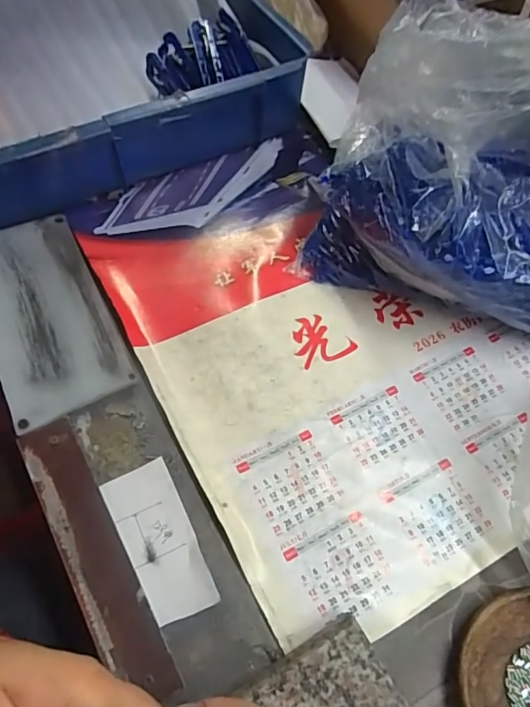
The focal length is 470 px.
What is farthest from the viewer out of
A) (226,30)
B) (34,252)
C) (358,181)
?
(226,30)

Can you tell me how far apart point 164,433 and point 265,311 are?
138mm

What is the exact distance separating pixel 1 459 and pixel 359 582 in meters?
1.03

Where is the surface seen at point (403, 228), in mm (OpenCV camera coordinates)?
(103, -89, 353)

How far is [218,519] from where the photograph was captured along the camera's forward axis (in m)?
0.32

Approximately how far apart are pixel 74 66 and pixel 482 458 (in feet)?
1.98

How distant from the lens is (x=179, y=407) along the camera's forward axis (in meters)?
0.37

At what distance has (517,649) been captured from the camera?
0.892ft

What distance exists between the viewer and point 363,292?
43.2 centimetres

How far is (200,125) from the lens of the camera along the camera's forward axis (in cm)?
47.4

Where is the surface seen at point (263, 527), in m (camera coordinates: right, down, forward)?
(0.000, 0.123, 0.321)

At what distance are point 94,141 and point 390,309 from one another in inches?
11.35

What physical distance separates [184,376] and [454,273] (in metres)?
0.22

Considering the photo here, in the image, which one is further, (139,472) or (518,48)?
(139,472)

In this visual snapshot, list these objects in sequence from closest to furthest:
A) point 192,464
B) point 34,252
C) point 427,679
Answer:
point 427,679, point 192,464, point 34,252

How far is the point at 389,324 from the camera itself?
41.6 centimetres

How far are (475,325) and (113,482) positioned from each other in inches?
12.82

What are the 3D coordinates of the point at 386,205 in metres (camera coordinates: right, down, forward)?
(0.095, -0.110, 0.373)

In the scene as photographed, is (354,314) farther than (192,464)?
Yes

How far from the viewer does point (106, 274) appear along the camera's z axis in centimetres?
43.6

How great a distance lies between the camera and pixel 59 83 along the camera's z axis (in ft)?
1.93

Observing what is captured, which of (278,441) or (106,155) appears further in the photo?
(106,155)

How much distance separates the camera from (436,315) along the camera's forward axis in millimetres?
419
